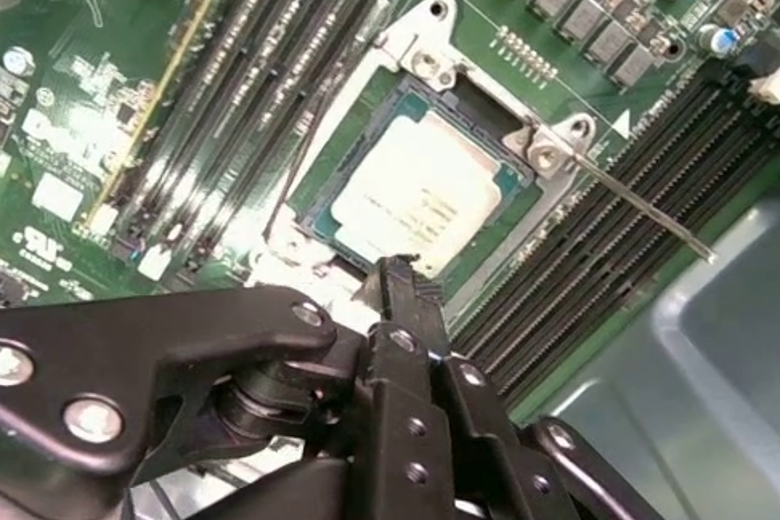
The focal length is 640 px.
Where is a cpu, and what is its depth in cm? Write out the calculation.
Pixel: (419, 190)
Edge pixels: (371, 260), (466, 137)
Apparent span = sqrt((466 - 371)^2 + (260 - 137)^2) = 155 px
Real span: about 4.8 cm
Depth = focal length * real span / apparent span = 640 * 4.8 / 155 = 19.8 cm
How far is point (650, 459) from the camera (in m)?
0.188
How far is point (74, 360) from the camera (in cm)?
7.7
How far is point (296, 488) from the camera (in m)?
0.081
